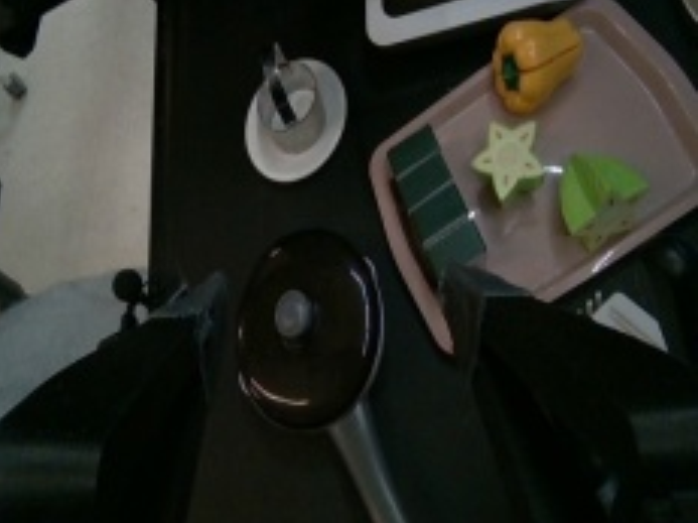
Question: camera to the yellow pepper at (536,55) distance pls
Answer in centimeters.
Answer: 35.9 centimeters

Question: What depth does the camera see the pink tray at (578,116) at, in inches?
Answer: 14.4 inches

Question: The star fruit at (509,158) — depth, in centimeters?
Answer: 34.5 centimeters

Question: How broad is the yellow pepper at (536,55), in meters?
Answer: 0.060 meters

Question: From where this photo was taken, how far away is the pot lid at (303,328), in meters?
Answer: 0.327 meters

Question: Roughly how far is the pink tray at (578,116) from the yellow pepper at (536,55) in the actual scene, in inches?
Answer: 1.9 inches

